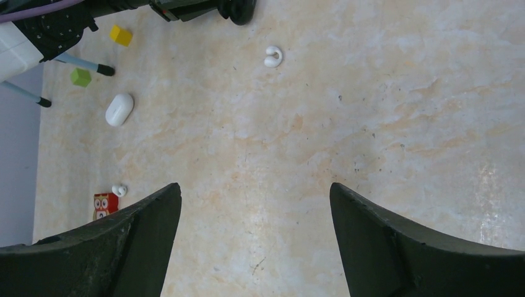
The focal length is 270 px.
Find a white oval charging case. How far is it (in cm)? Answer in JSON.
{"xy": [121, 106], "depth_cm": 46.6}
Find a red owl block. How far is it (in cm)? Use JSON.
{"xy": [106, 200], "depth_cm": 47.6}
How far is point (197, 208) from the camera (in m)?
0.397
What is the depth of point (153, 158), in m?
0.448
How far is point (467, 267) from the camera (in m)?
0.051
